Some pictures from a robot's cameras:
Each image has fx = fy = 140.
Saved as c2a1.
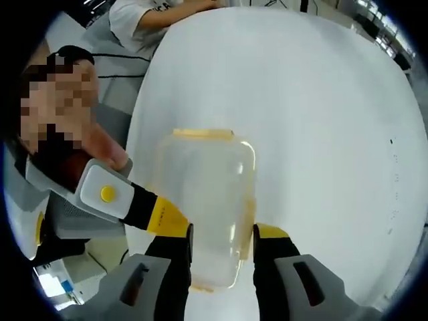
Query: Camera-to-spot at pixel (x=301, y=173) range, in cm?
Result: 17.8
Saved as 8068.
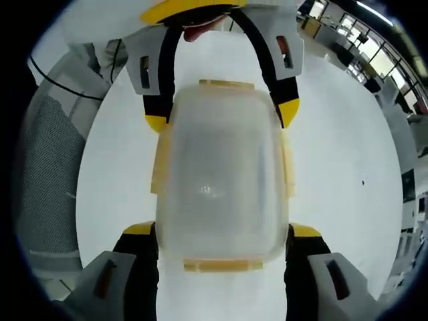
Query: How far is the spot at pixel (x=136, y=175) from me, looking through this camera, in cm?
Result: 17.5
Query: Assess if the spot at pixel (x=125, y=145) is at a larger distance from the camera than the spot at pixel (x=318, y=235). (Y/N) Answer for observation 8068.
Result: Y
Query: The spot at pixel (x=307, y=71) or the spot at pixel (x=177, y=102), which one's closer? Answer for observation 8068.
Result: spot at pixel (x=177, y=102)
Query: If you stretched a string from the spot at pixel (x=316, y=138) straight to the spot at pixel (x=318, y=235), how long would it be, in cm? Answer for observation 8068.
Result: 20.4
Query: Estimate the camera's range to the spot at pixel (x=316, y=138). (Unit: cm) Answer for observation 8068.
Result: 21.3
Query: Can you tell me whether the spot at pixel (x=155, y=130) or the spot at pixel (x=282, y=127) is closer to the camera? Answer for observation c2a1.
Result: spot at pixel (x=282, y=127)
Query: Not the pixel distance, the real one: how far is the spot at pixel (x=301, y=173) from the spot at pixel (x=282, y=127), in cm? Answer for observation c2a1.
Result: 7.3
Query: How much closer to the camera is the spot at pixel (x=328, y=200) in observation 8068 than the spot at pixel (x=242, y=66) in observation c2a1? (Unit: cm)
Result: 3.5
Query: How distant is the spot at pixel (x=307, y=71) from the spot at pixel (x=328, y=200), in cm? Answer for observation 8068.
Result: 35.1
